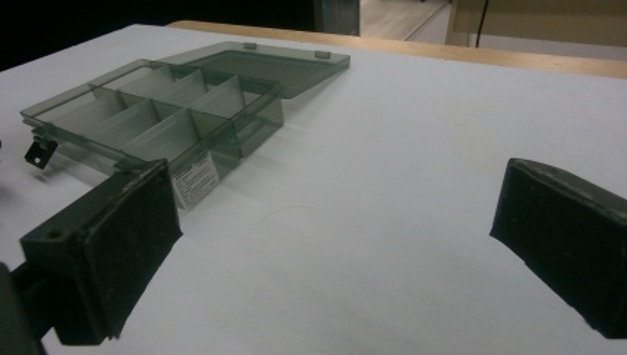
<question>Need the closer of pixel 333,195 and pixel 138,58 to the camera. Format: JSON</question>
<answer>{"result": "pixel 333,195"}</answer>
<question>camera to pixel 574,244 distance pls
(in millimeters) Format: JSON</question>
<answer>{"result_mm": 68}</answer>
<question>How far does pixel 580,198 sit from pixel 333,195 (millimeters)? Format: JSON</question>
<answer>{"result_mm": 168}</answer>
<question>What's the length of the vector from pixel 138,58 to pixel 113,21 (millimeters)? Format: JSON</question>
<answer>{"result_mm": 564}</answer>
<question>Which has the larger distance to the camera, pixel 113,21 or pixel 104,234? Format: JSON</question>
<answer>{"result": "pixel 113,21"}</answer>
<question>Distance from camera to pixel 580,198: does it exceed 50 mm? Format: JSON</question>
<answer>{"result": true}</answer>
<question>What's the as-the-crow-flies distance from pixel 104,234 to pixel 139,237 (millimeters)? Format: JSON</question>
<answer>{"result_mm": 12}</answer>
